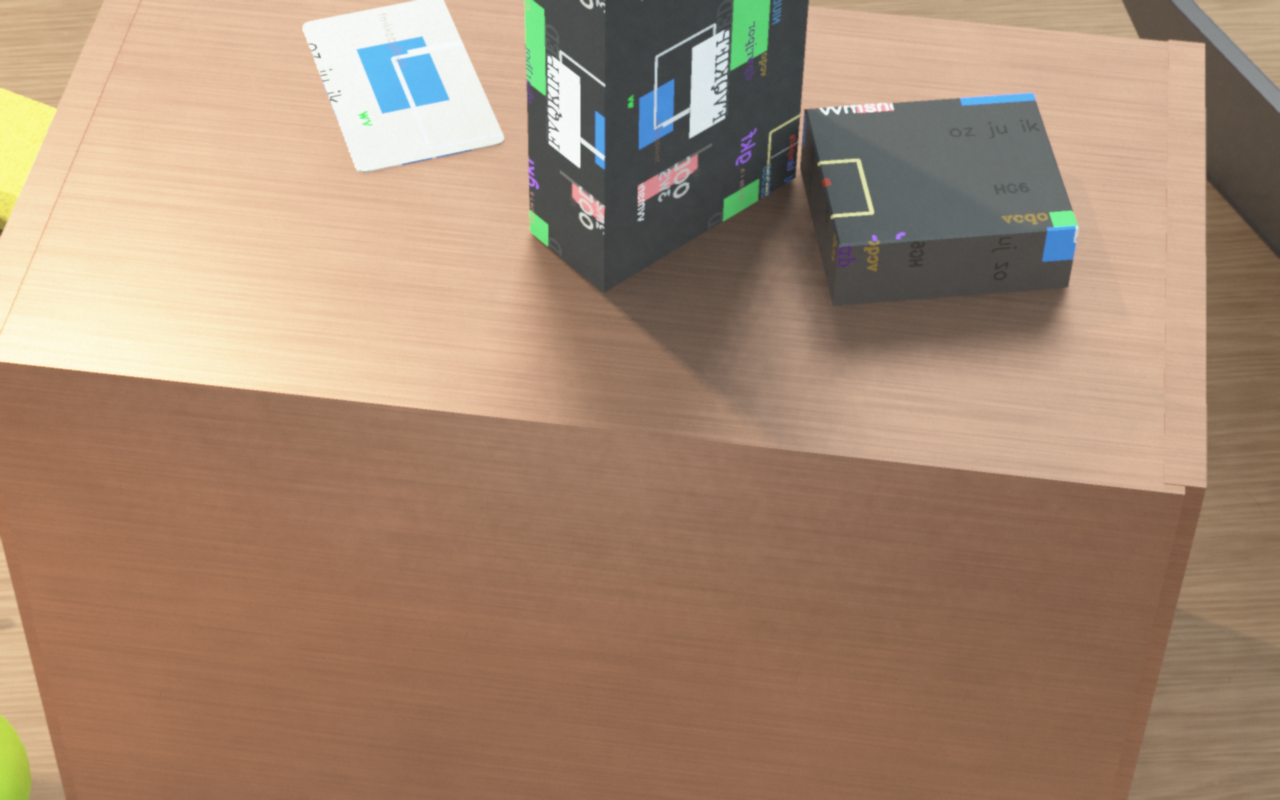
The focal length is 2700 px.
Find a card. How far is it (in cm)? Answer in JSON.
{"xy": [401, 85], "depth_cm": 98.0}
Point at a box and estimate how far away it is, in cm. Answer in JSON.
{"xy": [936, 199], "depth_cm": 90.1}
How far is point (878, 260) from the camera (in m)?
0.893
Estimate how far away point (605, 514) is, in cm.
89.9
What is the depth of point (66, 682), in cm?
101.3
